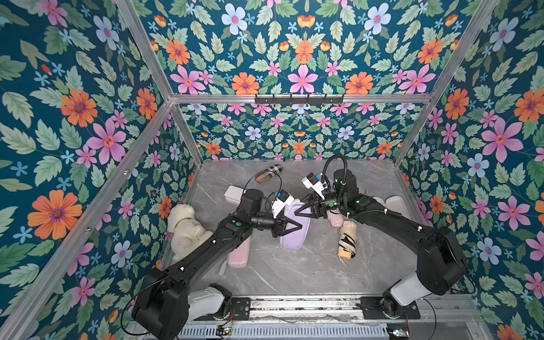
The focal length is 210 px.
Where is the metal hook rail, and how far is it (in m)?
(273, 100), 0.936 m
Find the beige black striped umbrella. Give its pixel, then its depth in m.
(349, 229), 0.912 m
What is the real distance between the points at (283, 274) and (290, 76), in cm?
82.5
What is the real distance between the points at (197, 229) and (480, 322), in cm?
107.6
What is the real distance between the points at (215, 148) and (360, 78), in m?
0.838
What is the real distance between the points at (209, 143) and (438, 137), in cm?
115.0
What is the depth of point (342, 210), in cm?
66.2
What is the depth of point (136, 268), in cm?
77.7
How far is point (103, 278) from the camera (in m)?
0.641
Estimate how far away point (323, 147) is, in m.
1.198
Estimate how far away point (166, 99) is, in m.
0.933
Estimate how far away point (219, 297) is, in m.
0.623
